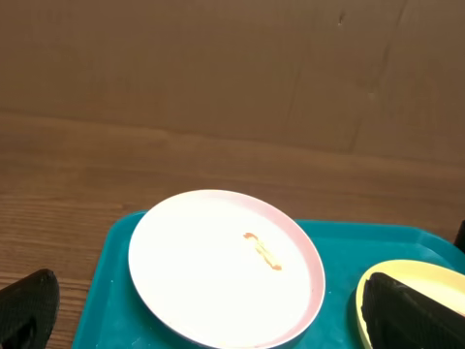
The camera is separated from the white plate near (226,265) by 12.6 in.
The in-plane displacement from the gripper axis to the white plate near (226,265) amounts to 0.6 in right and 5.9 in down.
